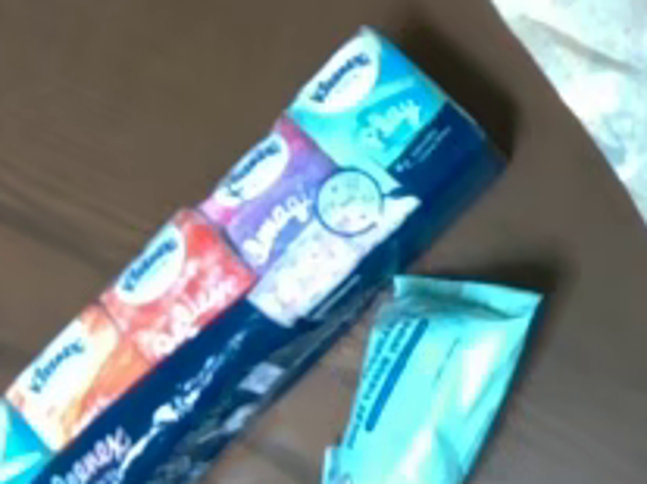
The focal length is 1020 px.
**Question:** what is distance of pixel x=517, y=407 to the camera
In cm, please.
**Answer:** About 42.9 centimeters.

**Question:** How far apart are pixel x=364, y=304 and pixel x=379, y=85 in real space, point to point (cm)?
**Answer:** About 9.6 centimeters.

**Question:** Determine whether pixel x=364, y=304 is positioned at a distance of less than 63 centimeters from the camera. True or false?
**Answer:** True.

